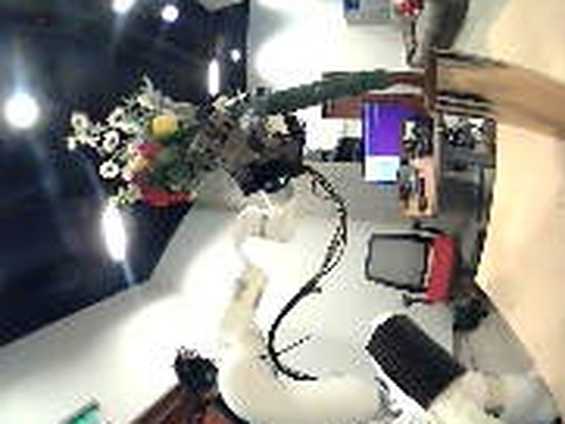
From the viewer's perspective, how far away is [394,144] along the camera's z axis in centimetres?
188.2

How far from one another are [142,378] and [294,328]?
1222 mm

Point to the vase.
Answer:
(501, 95)

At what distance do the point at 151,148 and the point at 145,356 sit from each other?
1.82 meters

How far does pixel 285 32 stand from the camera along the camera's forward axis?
12.846 feet

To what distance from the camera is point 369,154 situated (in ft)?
6.55

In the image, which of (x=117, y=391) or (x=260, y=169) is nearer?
(x=260, y=169)

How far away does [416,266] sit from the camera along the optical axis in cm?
171.5

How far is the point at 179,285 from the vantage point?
2.41 meters

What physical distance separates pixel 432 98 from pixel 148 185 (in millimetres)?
487

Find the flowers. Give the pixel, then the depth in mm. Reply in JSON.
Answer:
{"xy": [157, 141], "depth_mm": 370}

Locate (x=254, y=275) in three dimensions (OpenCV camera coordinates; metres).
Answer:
(-0.066, 0.151, 0.546)

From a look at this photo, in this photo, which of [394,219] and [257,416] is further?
[394,219]

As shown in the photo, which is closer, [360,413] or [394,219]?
[360,413]

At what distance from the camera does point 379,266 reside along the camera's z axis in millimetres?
1882

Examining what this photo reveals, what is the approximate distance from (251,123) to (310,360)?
5.573 ft

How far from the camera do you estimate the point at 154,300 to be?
2.19 meters

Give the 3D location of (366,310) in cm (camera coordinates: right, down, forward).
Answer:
(71.8, 81.0, 182.6)

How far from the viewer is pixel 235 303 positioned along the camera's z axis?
503mm
